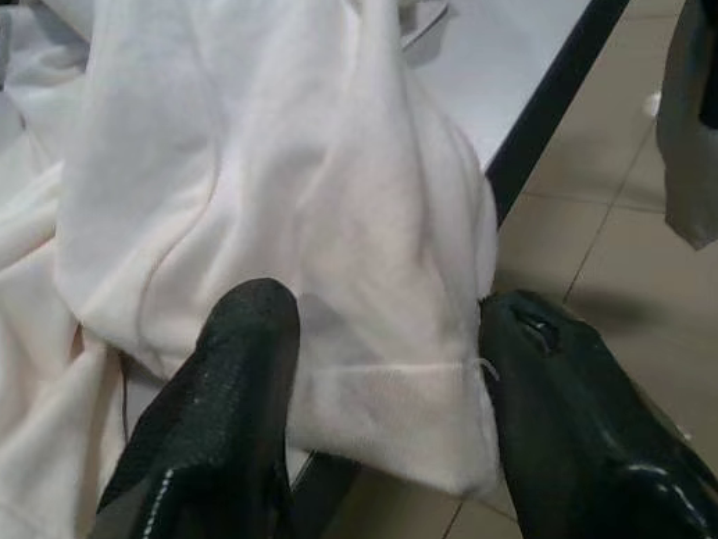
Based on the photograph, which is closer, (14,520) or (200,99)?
(14,520)

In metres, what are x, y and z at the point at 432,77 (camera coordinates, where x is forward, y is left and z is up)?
(0.162, -0.021, 0.055)

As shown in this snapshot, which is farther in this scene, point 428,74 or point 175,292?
point 428,74

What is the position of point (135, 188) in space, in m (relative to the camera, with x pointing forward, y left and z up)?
(0.135, 0.054, 0.019)

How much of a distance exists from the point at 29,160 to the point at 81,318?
88 millimetres

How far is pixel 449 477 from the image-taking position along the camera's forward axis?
0.083m

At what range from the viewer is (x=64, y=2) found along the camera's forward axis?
0.173m

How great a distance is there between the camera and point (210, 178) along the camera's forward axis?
13.4 centimetres

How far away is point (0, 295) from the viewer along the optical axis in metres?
0.137

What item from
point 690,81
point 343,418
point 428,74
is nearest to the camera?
point 343,418

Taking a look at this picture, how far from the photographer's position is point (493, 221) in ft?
0.397

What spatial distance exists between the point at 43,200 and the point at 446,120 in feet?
0.369

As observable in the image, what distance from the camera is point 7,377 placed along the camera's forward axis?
0.124 metres

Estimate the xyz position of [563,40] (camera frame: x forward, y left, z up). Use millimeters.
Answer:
(146, -52, 59)

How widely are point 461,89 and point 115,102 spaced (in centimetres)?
9.0

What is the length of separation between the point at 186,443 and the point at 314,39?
11.2 cm

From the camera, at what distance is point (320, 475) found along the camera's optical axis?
0.320 ft

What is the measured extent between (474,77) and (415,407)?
10.0 cm

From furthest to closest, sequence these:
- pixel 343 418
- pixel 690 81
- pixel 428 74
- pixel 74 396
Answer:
pixel 690 81
pixel 428 74
pixel 74 396
pixel 343 418

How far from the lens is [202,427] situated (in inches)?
2.44

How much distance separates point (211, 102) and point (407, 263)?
7.5cm

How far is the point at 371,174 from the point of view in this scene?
11.0 centimetres

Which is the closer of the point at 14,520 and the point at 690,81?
the point at 14,520
